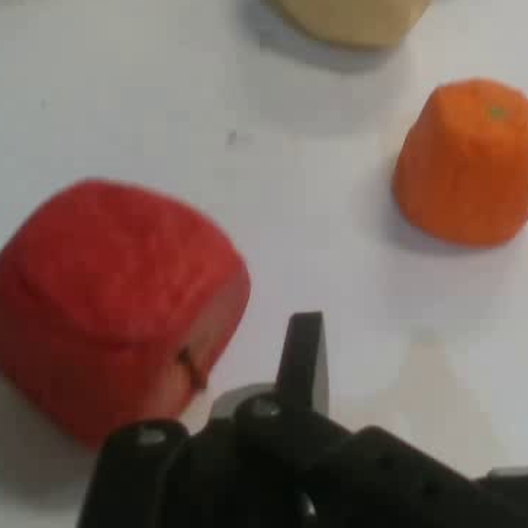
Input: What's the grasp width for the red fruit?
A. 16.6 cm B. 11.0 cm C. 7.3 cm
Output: C
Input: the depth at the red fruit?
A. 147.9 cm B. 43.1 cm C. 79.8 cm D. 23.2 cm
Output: D
